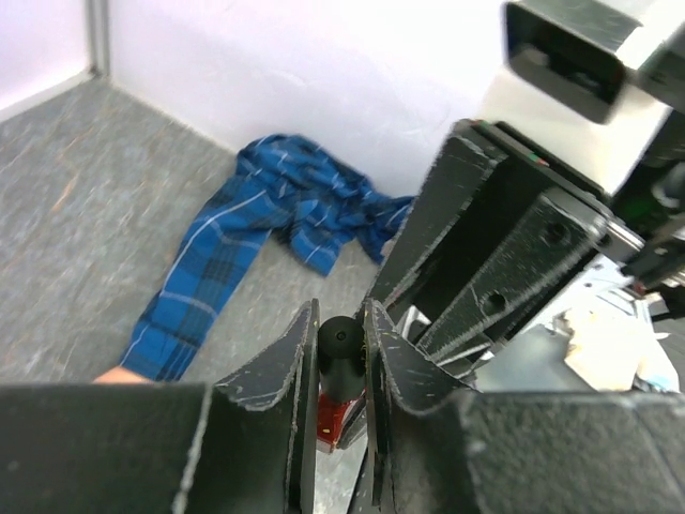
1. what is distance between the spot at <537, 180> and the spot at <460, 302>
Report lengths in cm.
5.1 cm.
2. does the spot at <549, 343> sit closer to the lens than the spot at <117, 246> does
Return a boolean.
False
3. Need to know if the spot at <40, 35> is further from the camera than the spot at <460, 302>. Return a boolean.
True
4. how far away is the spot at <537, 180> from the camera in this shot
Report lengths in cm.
14.6 cm.
